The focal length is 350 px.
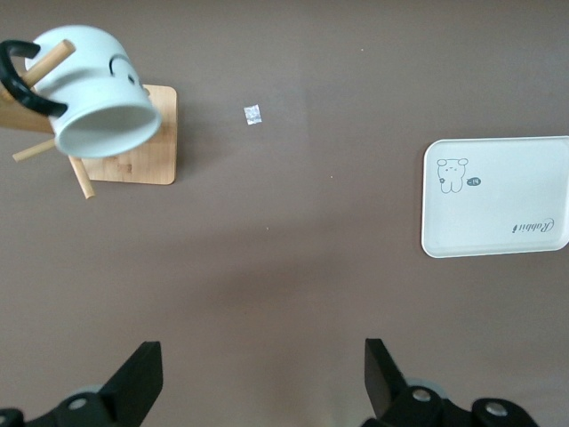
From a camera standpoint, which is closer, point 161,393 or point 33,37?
point 33,37

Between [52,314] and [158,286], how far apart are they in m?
0.195

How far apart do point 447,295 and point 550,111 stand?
0.391 metres

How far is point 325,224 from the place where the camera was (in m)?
0.626

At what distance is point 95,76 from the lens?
0.279m

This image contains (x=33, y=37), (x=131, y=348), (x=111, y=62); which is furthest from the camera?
(x=131, y=348)

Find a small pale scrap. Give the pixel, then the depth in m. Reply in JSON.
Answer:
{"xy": [252, 114], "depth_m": 0.583}

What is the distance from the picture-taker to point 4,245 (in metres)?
0.580

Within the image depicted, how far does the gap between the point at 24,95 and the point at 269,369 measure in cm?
58.8

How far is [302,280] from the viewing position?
25.19 inches

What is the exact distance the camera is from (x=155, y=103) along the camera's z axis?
558 millimetres

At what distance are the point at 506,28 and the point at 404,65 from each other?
0.633 ft

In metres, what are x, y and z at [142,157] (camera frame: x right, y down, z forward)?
(-0.240, -0.098, 0.569)

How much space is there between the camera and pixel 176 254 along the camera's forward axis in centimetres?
61.0

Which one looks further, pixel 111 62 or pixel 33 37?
pixel 33 37

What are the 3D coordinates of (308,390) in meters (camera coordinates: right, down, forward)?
(0.041, 0.345, 0.680)

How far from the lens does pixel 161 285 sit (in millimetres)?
617

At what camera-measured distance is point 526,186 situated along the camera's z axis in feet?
2.129
